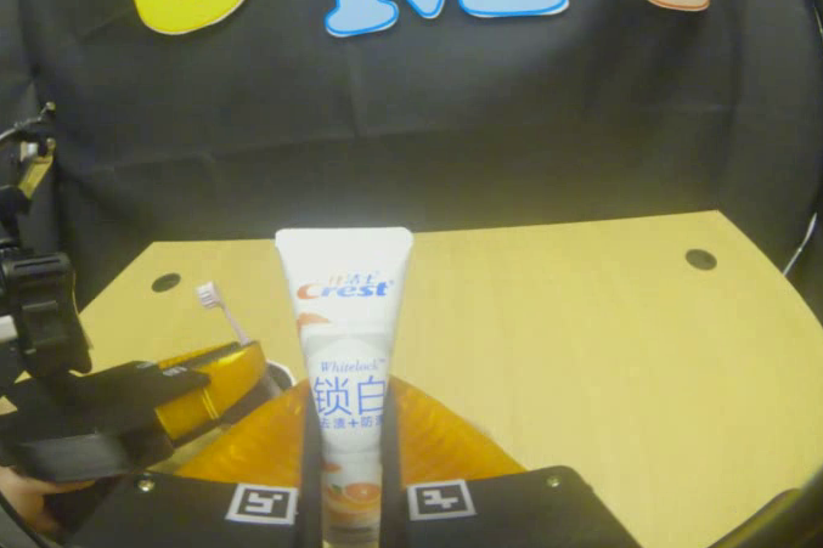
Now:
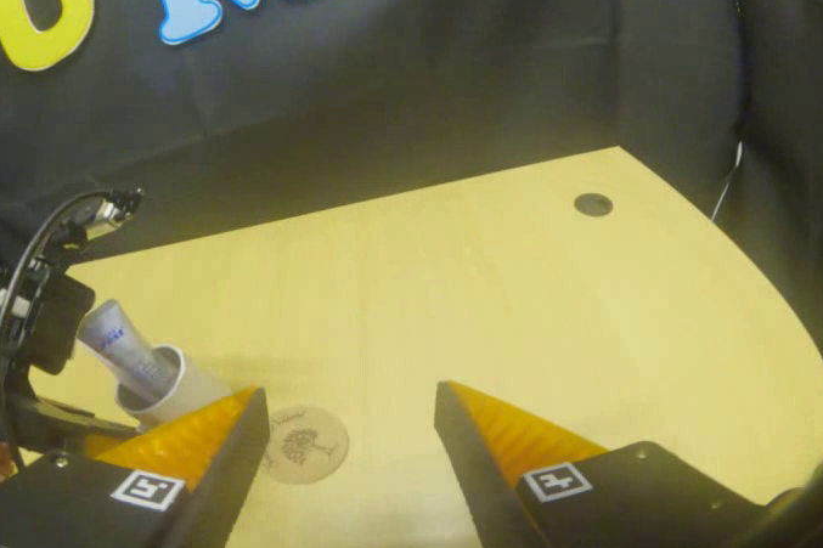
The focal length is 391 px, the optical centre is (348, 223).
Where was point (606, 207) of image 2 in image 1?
[710, 263]
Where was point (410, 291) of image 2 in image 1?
[549, 317]
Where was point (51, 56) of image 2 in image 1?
[191, 22]
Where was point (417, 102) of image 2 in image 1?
[566, 140]
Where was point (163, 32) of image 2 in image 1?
[329, 22]
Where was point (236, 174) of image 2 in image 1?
[372, 179]
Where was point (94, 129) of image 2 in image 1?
[225, 105]
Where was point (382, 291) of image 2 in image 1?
[522, 314]
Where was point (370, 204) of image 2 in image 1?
[499, 231]
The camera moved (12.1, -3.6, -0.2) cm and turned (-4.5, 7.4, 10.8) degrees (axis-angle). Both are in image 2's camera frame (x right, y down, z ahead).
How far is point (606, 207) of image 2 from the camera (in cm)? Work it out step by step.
Match in image 1: (710, 263)
Lens distortion: too large to triangulate
Estimated depth ≈ 44.0 cm
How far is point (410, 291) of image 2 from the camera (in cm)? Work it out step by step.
Match in image 1: (549, 317)
Lens distortion: too large to triangulate
Estimated depth ≈ 42.6 cm
